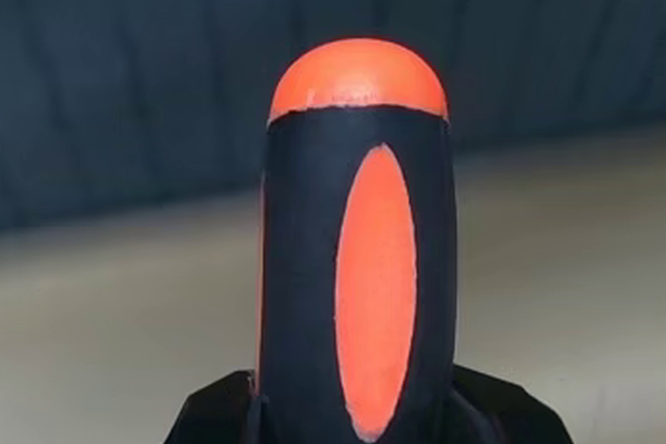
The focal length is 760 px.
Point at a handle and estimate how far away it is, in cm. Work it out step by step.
Pixel: (357, 379)
Opposite edges: (266, 403), (440, 407)
Apparent size = √((440 - 266)² + (407 - 403)²) = 174 px
Actual size ≈ 2.0 cm
Distance = focal length × actual size / apparent size = 760 × 2.0 / 174 = 8.7 cm
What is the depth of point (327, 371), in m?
0.086
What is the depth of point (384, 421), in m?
0.085
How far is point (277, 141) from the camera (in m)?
0.092
